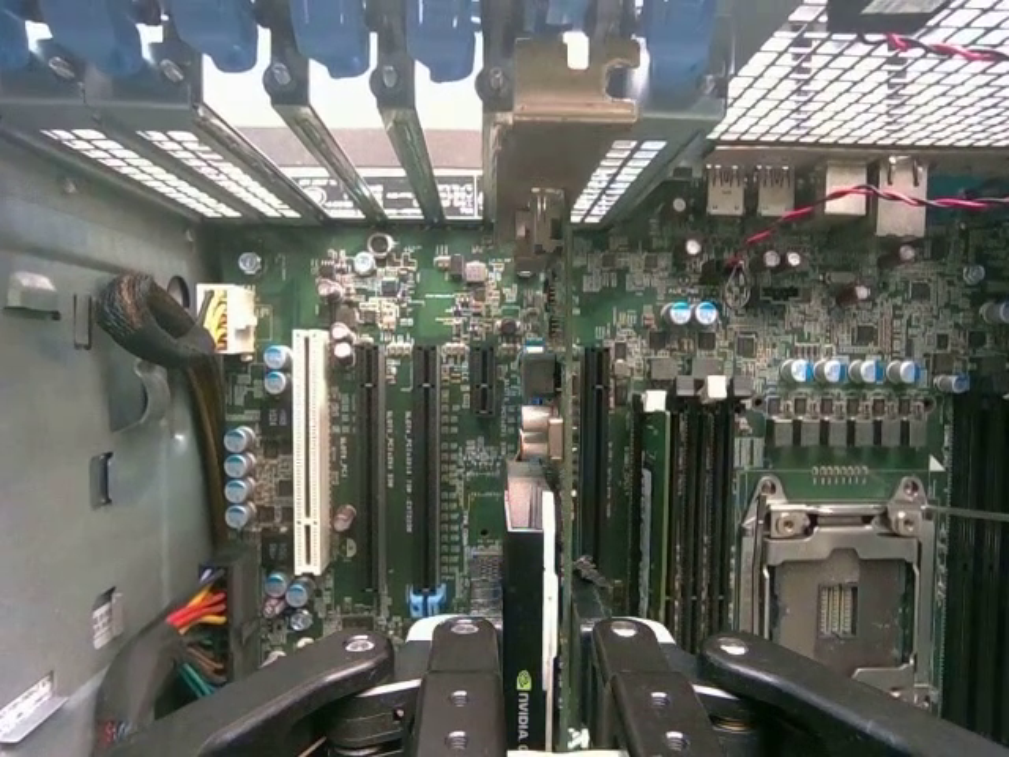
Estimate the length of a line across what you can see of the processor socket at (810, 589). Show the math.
Physical span ≈ 7.7 cm
Opposite edges: (738, 589), (932, 589)
Apparent span = 932 - 738 = 194 px
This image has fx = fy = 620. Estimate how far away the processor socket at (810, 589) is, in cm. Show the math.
Depth = focal length * physical span / apparent span = 620 * 7.7 / 194 = 24.6 cm
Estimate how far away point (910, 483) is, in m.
0.24
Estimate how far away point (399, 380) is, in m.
0.23
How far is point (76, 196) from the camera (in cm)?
15.5
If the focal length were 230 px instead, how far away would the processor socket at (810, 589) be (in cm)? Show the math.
Depth = focal length * physical span / apparent span = 230 * 7.7 / 194 = 9.1 cm
